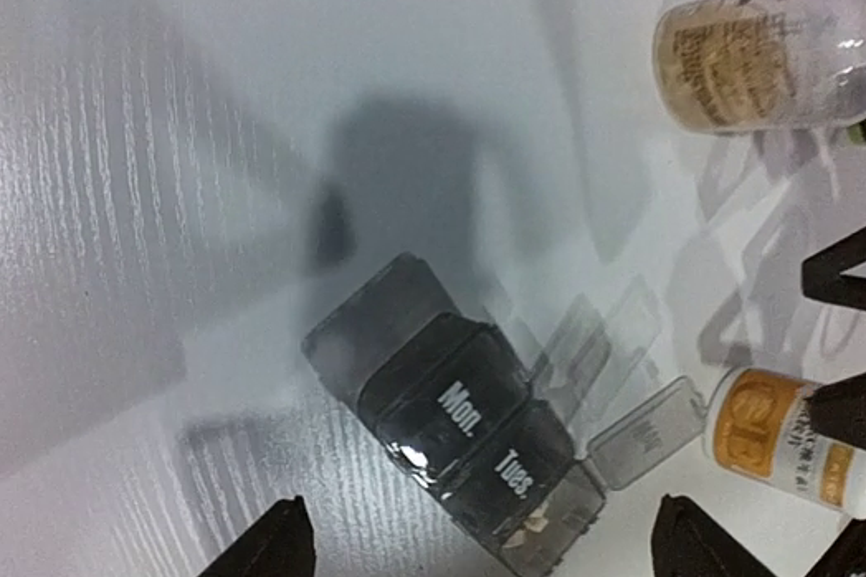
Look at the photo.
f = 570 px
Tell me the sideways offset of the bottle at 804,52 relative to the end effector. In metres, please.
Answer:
0.096 metres to the right
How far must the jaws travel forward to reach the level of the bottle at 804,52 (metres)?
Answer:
about 0.086 metres
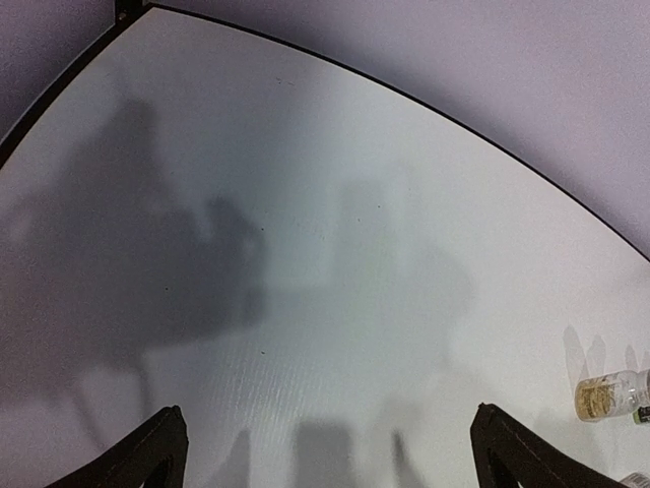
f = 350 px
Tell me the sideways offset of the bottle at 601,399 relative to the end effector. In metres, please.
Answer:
0.302 metres to the right
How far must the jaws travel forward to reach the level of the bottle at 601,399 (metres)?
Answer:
about 0.111 metres
